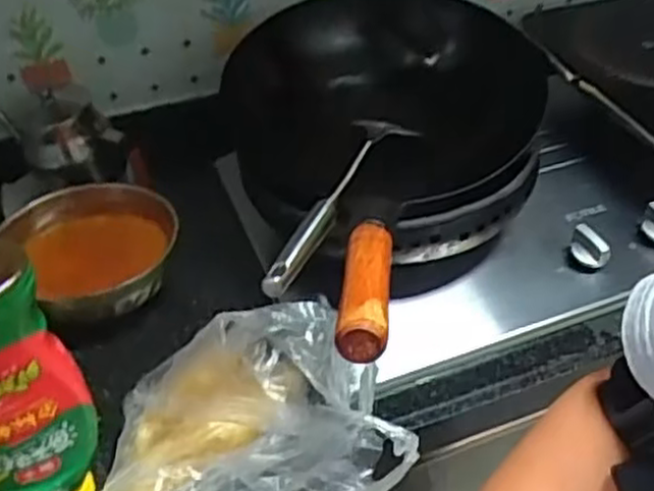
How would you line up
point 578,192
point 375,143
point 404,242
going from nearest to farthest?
point 404,242 → point 375,143 → point 578,192

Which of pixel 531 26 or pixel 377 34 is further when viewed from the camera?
pixel 531 26

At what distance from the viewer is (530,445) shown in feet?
1.255

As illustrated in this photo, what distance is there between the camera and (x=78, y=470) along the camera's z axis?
567mm

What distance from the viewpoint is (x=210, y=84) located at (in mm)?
1019

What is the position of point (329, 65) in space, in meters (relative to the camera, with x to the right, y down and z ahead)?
(0.005, -0.187, 0.813)

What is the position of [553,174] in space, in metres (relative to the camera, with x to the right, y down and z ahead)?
(0.267, -0.083, 0.875)

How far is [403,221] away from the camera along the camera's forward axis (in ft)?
2.157

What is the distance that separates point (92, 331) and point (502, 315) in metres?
0.381

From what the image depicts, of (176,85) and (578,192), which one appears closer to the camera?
(578,192)

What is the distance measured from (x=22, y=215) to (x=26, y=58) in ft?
0.738

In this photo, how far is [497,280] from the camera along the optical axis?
752 mm

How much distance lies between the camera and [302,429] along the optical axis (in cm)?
54.7

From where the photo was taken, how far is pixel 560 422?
1.253 feet

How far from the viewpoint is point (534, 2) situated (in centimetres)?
103.5

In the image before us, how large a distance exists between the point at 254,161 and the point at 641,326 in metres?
0.498

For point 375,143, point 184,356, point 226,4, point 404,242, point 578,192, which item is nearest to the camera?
point 184,356

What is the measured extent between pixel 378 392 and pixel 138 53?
1.760 ft

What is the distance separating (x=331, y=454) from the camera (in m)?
0.581

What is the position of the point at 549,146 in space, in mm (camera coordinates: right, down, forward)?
(268, -119, 896)

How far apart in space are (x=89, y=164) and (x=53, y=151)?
38 mm

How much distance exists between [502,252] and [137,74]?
493 millimetres

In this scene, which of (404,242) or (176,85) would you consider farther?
(176,85)
